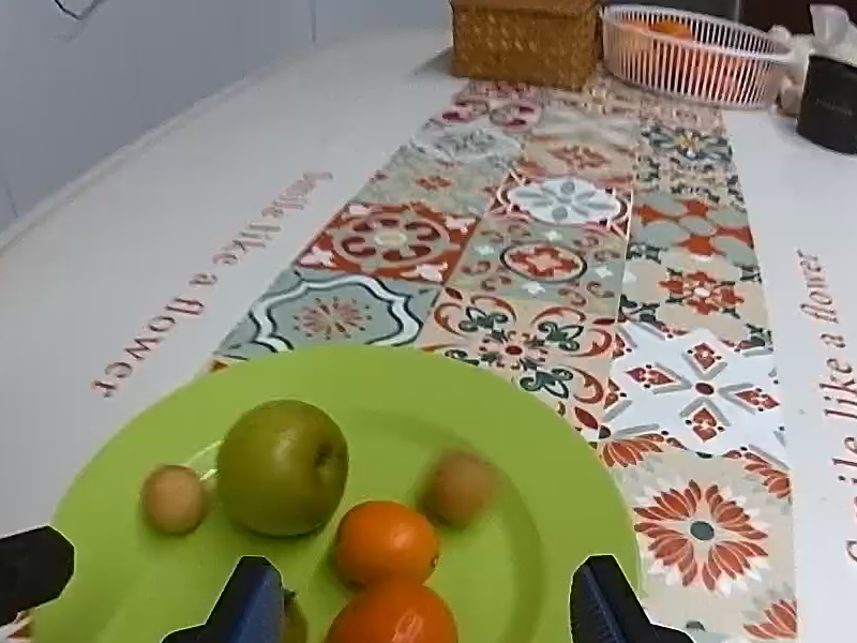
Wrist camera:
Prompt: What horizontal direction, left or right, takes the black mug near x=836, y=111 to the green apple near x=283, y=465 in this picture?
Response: left

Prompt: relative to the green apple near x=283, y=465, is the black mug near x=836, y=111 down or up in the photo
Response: up

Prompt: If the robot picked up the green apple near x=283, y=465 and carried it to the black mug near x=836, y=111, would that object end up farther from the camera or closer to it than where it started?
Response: farther

